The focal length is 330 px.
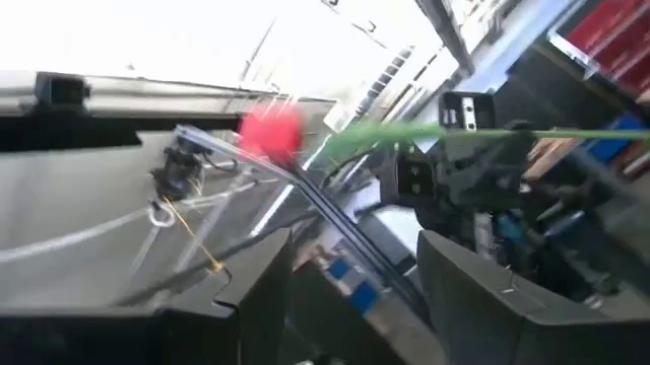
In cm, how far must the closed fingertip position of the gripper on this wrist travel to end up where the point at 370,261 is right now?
69.1

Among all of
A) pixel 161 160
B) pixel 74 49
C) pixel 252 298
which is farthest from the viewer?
pixel 161 160

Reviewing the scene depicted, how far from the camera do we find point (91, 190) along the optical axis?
258.2cm

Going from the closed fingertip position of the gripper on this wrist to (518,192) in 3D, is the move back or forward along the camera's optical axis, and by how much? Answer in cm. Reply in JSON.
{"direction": "forward", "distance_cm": 15.9}

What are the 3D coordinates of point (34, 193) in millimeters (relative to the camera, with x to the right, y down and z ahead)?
(-2024, 58, 2244)

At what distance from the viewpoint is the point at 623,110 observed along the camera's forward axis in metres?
3.248

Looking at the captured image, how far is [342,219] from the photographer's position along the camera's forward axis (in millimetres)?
796

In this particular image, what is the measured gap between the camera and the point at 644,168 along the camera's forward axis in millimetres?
3235

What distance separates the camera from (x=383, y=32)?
3629 mm

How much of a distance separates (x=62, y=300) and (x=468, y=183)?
400.0 centimetres

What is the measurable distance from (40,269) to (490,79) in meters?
5.072

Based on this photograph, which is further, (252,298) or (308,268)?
(308,268)

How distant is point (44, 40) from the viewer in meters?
1.611

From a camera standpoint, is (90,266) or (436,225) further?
(90,266)

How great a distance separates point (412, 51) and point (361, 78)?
699 mm

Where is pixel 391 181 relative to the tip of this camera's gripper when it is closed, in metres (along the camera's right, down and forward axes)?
(0.051, -0.021, 0.203)

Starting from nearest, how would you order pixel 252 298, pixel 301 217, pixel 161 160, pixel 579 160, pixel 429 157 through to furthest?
pixel 252 298, pixel 429 157, pixel 579 160, pixel 161 160, pixel 301 217

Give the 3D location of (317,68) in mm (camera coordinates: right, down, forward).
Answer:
(-94, -1229, 3451)

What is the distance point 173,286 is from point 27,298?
1.168 meters

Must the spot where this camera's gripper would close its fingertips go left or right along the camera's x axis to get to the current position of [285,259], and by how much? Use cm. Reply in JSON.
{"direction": "left", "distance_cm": 2.2}

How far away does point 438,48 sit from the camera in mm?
4120

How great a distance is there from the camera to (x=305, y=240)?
497.0cm

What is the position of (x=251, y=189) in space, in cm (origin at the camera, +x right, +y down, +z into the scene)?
(-95.2, 5.5, 417.1)

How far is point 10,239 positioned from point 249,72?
7.129 feet

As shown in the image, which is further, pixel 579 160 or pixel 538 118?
pixel 538 118

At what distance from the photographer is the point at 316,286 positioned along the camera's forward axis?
10.219 feet

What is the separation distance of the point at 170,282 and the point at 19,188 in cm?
132.0
